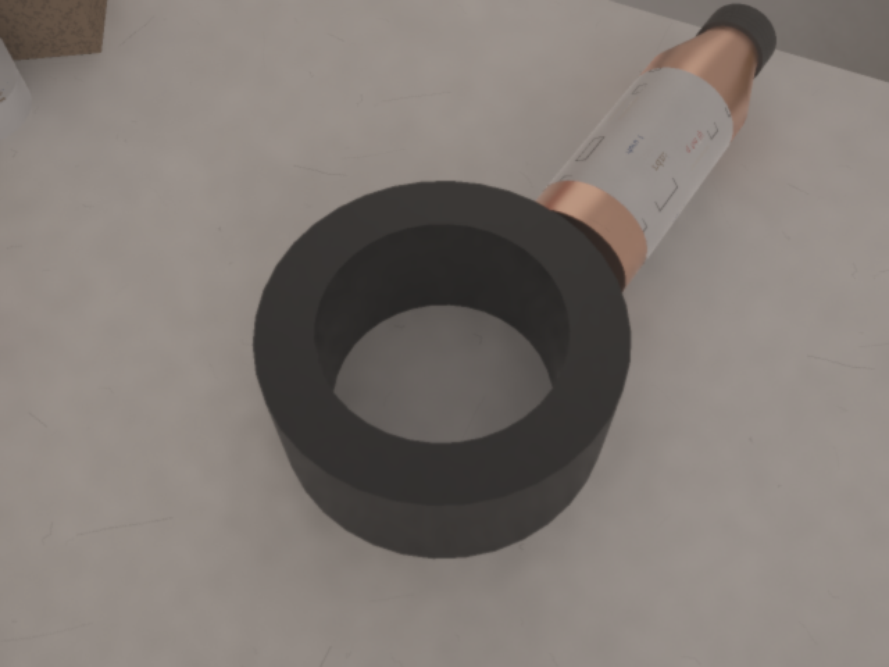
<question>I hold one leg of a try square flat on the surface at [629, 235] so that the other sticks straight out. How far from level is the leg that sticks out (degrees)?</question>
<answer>Approximately 43 degrees.</answer>
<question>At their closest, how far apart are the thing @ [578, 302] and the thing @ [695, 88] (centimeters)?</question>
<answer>Approximately 0.5 cm.</answer>
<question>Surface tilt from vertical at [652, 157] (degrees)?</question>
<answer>Approximately 71 degrees.</answer>
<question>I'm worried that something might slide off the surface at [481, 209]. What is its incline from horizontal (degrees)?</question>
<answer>Approximately 0 degrees.</answer>
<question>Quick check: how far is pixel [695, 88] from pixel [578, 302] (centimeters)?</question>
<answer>Approximately 10.8 cm.</answer>
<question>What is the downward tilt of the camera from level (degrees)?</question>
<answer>Approximately 59 degrees.</answer>
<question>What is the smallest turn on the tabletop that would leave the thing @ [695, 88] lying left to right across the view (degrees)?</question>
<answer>Approximately 55 degrees.</answer>
